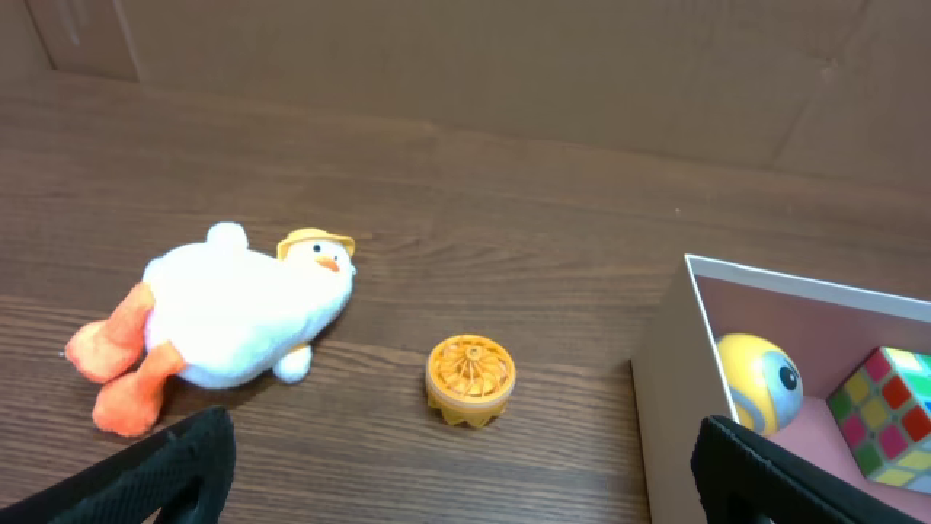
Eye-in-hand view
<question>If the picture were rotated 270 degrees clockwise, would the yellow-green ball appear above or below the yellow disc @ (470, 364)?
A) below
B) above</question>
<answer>B</answer>
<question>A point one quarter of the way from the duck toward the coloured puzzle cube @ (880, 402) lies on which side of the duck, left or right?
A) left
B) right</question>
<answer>B</answer>
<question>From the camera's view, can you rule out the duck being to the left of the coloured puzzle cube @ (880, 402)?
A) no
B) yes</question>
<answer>A</answer>
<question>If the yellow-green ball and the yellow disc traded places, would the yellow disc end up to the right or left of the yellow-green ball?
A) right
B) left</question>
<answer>A</answer>
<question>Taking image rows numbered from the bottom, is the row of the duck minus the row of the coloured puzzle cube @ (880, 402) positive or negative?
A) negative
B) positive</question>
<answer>B</answer>
